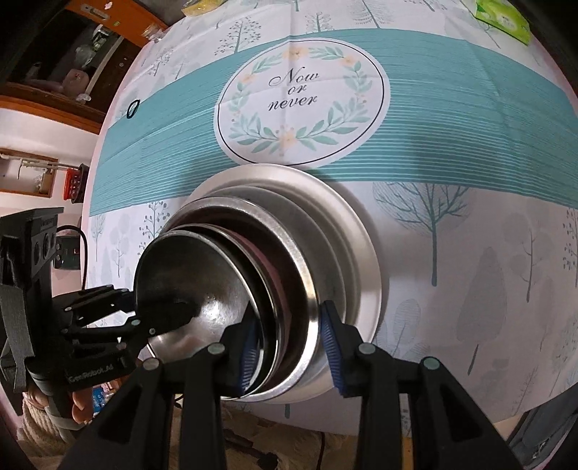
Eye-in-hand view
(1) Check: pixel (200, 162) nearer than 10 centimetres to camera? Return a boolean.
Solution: False
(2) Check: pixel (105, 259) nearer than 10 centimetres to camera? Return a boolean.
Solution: False
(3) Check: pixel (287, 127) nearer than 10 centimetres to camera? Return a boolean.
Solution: False
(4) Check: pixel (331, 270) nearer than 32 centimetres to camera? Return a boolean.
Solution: True
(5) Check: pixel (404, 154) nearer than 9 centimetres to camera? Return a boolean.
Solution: False
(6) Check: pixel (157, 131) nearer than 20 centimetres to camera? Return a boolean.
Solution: False
